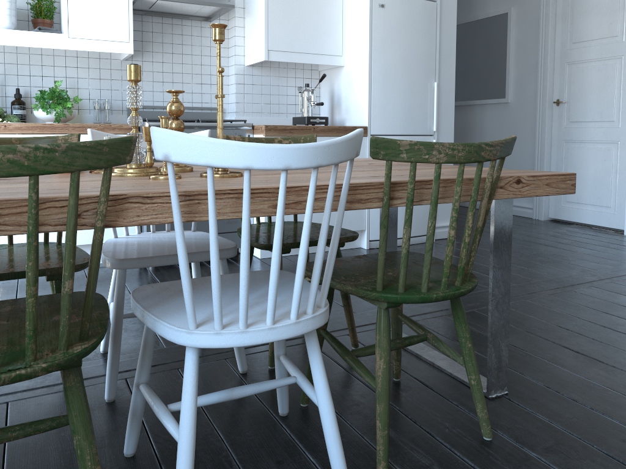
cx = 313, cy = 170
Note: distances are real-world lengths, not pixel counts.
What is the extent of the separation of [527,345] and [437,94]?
231 cm

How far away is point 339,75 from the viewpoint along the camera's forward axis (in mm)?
4107

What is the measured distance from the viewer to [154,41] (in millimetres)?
3886

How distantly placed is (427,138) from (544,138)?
1.74m

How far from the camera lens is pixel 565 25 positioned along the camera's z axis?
16.3 ft

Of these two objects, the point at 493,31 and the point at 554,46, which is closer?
the point at 554,46

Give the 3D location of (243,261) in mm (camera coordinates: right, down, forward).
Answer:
(-133, 174, 1030)

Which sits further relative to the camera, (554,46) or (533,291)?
(554,46)

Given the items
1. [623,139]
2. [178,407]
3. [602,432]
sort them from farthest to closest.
[623,139] → [602,432] → [178,407]

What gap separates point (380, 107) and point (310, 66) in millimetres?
812

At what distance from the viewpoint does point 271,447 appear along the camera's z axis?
142 centimetres

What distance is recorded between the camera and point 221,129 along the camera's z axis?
4.75 ft

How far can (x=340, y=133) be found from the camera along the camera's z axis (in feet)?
12.1

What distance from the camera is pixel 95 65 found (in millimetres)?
3712

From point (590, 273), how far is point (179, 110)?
271 cm

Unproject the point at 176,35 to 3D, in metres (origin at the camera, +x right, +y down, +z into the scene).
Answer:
(-1.00, -0.99, 3.96)

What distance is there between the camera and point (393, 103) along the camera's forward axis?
3.85m

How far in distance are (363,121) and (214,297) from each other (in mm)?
2904

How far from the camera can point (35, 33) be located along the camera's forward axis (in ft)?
10.5

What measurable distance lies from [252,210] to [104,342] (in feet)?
4.06

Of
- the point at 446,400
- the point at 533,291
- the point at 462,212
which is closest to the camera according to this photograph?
the point at 446,400

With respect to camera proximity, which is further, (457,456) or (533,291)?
(533,291)

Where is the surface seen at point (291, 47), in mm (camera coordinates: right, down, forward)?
(-150, -870, 3821)
